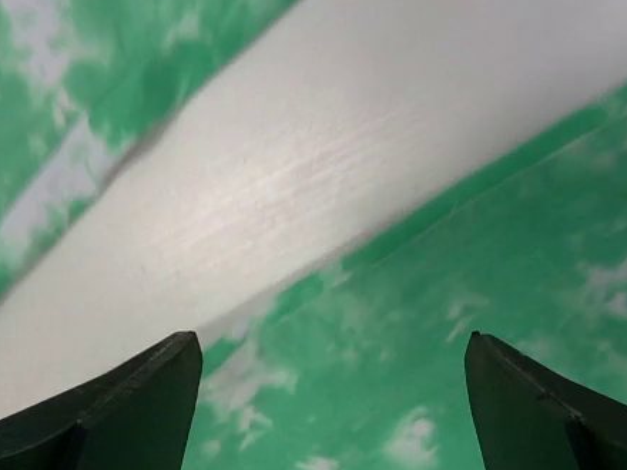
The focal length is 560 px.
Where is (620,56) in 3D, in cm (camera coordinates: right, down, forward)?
(11.2, -6.5, 20.3)

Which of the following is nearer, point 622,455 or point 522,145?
point 622,455

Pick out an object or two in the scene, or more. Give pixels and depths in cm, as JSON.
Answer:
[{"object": "bare strip", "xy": [307, 155], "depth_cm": 23.2}]

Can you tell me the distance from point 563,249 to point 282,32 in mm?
139

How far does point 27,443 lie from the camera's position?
0.07 m

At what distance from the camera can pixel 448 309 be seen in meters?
0.23

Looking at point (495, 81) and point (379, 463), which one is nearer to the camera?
point (495, 81)

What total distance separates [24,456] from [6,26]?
236mm

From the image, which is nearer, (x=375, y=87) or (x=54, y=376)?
(x=375, y=87)

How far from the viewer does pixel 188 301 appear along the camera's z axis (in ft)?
0.83

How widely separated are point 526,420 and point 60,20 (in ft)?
0.79

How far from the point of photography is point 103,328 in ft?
0.87

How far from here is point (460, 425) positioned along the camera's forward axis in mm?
234

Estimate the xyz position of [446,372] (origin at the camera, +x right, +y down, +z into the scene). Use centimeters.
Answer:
(5.6, 5.8, 23.2)

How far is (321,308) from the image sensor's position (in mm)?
239

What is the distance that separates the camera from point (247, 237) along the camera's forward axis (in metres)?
0.24

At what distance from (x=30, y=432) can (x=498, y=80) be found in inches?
7.60

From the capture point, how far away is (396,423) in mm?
241
